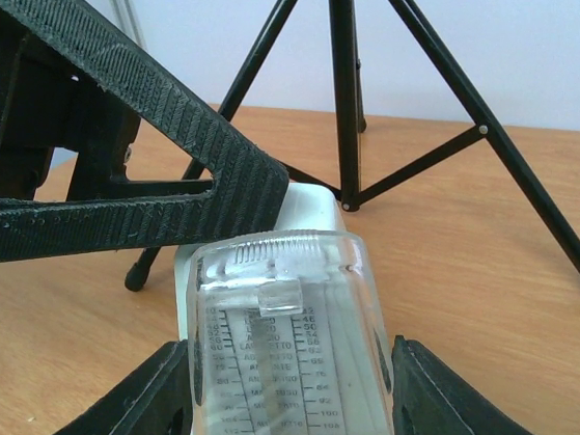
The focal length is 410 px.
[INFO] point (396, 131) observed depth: 59 centimetres
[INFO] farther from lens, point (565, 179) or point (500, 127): Point (565, 179)
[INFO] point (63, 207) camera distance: 8 centimetres
